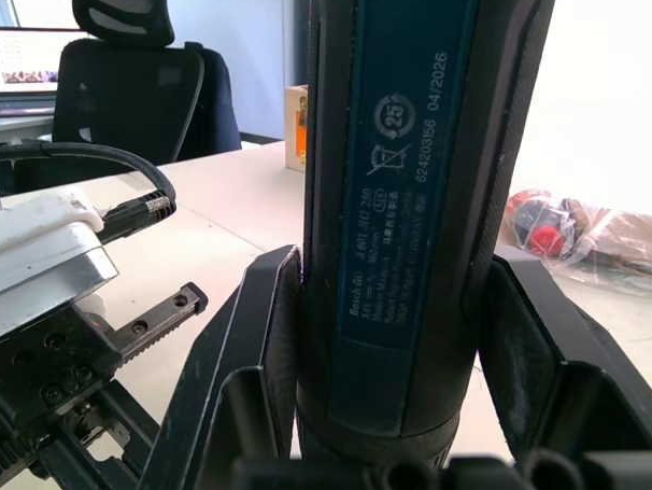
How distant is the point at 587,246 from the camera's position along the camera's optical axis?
45.3 cm

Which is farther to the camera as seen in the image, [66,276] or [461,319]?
[66,276]

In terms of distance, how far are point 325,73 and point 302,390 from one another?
6.2 centimetres

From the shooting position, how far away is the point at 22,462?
13.9 centimetres

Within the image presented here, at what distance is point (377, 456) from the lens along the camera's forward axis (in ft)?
0.281

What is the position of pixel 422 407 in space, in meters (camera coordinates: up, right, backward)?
(-0.032, 0.019, -0.081)

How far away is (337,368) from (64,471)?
0.365 feet

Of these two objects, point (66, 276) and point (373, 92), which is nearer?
point (373, 92)

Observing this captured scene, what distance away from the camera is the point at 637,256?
1.410ft

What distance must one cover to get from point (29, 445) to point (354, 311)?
0.131 meters

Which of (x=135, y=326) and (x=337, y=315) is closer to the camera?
(x=337, y=315)

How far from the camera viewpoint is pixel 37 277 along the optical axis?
0.334 ft

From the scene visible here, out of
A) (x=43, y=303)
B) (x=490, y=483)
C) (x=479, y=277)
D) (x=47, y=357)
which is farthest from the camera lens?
(x=47, y=357)

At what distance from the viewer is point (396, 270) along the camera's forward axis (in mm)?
68

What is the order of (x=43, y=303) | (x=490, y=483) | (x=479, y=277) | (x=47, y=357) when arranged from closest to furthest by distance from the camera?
(x=490, y=483) → (x=479, y=277) → (x=43, y=303) → (x=47, y=357)

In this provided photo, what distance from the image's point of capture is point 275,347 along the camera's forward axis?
0.068 meters

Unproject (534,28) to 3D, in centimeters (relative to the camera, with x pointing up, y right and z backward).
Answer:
(3.0, 2.9, -5.8)

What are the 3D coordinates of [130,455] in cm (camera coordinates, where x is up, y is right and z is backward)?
(-7.0, -6.5, -13.9)

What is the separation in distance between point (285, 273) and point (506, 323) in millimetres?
41

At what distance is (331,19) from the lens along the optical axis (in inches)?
2.39

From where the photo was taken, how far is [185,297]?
0.190m

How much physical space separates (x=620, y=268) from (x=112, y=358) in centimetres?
46.8
